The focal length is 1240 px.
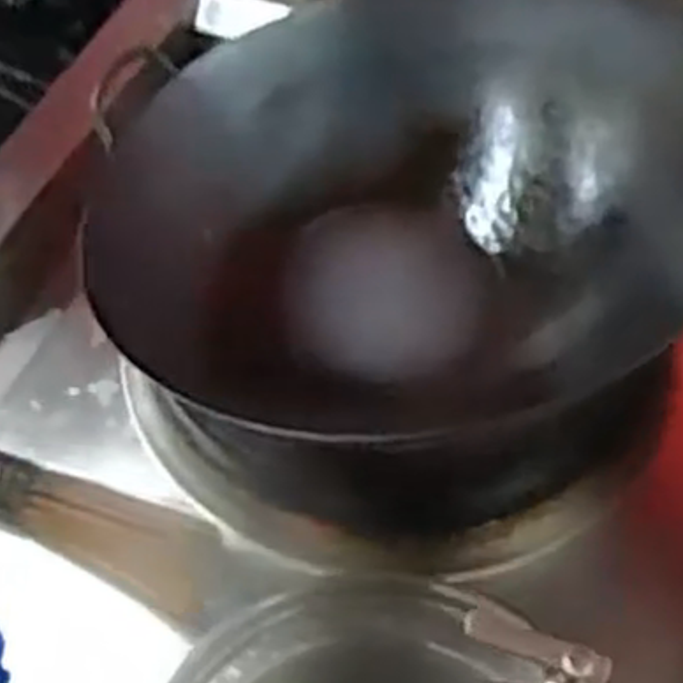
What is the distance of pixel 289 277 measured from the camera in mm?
974

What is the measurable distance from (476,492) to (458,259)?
18.8 cm

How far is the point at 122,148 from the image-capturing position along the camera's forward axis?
97.0cm

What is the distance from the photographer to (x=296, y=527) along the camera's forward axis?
91.5cm

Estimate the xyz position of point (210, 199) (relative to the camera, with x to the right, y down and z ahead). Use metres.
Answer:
(-0.102, -0.110, 0.979)

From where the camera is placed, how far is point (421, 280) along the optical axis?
38.14 inches

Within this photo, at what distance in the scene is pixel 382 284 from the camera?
3.178 ft

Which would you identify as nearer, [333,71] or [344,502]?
[344,502]

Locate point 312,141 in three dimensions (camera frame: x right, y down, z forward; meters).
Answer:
(-0.023, -0.159, 1.007)

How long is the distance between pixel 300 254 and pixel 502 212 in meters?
0.161

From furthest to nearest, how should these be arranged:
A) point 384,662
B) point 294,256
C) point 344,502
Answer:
point 294,256, point 344,502, point 384,662

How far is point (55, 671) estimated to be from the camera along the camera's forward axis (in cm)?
93.8

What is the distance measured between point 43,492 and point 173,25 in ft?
1.726

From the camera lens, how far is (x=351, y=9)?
1.024m

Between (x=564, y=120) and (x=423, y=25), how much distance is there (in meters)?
0.139

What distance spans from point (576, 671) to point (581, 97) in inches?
21.59

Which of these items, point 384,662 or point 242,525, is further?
point 242,525

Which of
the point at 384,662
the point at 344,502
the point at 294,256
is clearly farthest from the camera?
the point at 294,256

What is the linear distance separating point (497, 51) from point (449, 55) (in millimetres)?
38

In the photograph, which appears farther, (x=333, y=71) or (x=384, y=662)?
(x=333, y=71)

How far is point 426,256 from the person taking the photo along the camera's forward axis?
0.979 metres

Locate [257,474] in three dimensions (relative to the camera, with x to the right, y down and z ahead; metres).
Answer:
(-0.062, 0.099, 0.917)

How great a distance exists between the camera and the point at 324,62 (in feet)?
3.346
